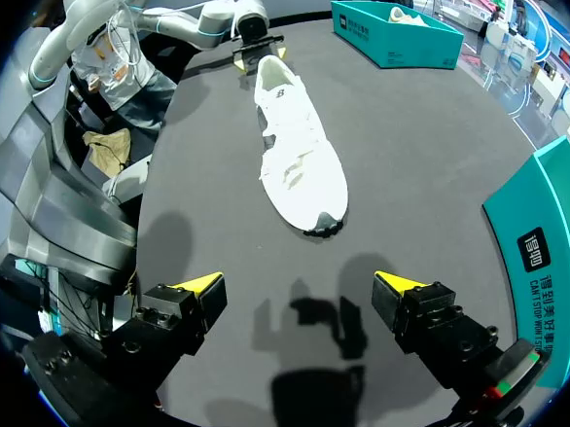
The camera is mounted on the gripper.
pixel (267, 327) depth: 23 centimetres
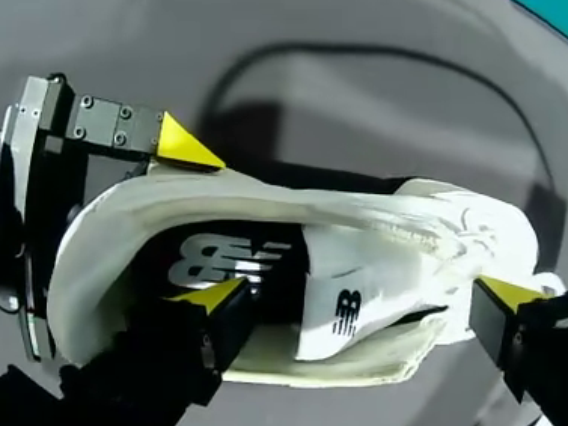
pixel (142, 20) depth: 16 centimetres
